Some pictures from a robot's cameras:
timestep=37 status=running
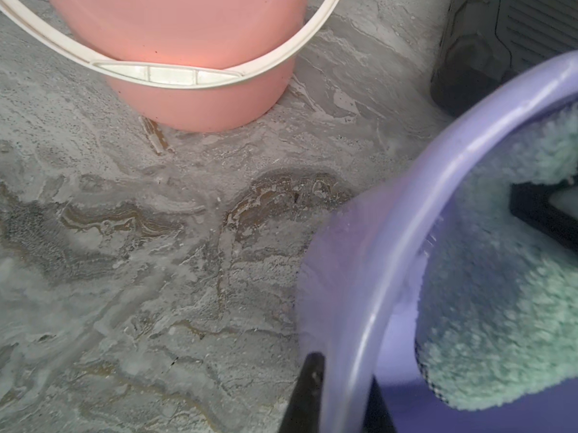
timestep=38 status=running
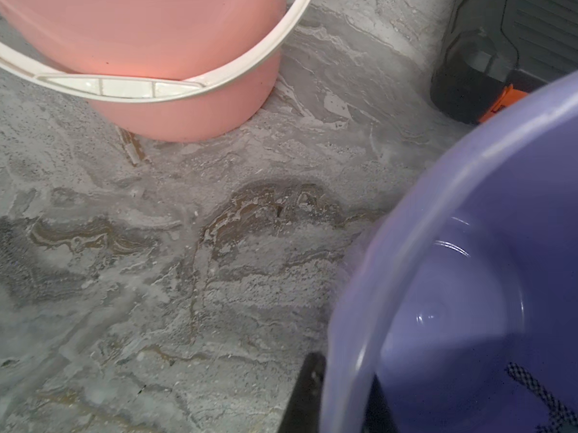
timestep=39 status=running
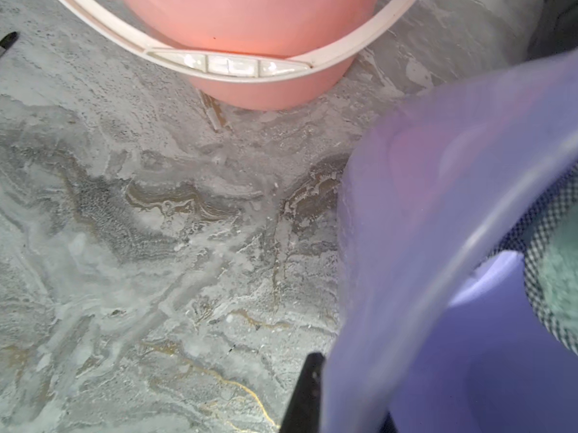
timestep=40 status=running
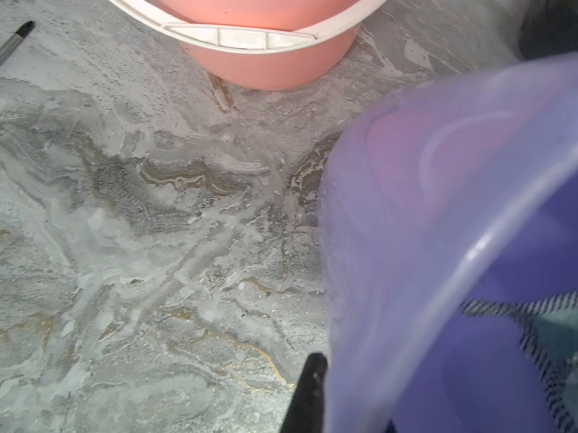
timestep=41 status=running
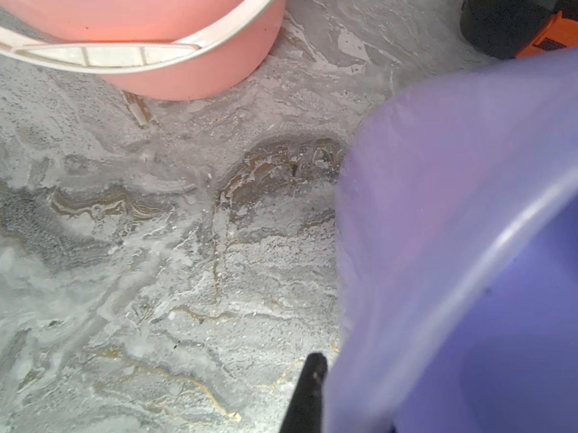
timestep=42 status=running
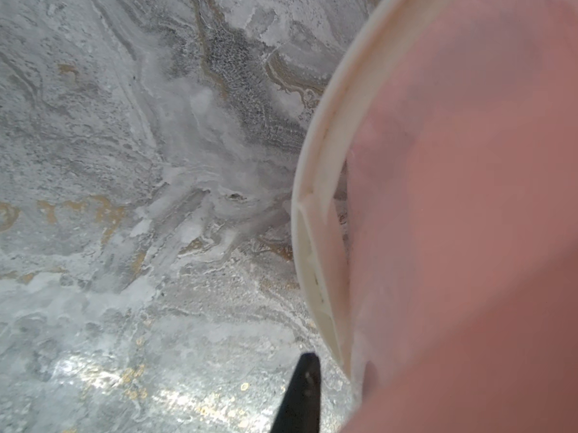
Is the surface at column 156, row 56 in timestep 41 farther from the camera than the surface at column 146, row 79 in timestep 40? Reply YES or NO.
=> NO
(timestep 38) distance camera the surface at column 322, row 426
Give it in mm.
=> 66 millimeters
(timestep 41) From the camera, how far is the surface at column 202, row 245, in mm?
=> 257 millimeters
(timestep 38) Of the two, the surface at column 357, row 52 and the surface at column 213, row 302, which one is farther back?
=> the surface at column 357, row 52
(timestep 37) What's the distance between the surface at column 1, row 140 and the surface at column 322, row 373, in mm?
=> 325 millimeters
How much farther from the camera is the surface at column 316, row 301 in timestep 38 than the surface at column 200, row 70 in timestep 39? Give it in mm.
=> 95 millimeters
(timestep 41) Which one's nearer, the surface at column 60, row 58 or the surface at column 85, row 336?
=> the surface at column 60, row 58
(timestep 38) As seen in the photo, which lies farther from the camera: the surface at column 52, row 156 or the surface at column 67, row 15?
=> the surface at column 52, row 156
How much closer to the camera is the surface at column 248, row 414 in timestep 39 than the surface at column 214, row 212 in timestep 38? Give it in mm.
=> 39 millimeters
